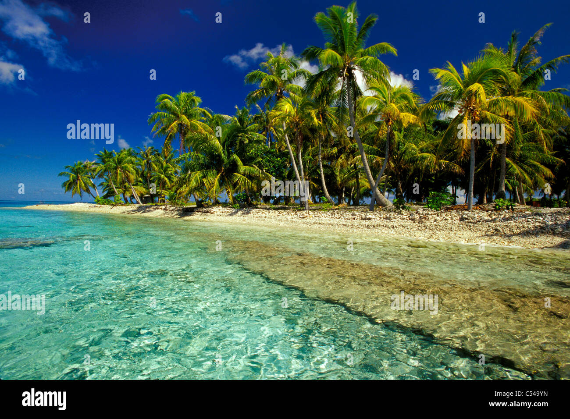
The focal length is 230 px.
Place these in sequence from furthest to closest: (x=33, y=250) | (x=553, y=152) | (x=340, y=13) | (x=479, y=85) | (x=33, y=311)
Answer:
(x=553, y=152)
(x=340, y=13)
(x=479, y=85)
(x=33, y=250)
(x=33, y=311)

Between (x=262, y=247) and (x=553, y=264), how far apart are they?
9.89 meters

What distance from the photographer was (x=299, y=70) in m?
21.6

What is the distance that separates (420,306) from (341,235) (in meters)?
9.17

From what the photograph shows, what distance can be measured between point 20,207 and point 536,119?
3734 inches

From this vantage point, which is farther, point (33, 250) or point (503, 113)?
point (503, 113)

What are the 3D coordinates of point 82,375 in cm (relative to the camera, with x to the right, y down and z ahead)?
(-227, 186, 262)

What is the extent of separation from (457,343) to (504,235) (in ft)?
35.8

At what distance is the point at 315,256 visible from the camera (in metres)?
8.62

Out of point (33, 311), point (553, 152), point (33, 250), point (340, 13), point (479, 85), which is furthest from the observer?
point (553, 152)

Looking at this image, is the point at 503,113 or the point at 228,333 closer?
the point at 228,333

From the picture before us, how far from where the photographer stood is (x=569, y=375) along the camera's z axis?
101 inches

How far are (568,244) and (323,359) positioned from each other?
12675 millimetres

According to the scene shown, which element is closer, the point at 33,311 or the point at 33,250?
the point at 33,311

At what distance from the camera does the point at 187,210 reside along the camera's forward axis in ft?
91.5

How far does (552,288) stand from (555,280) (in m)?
0.93

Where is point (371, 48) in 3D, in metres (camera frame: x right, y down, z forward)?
(5.79, -10.80, 15.71)

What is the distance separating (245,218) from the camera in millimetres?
21875

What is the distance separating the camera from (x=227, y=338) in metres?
3.44

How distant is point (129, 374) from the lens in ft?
8.71

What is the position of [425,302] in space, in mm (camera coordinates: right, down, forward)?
(2821, 1864, 4680)

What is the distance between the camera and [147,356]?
9.77 ft

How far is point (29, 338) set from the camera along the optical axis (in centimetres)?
336
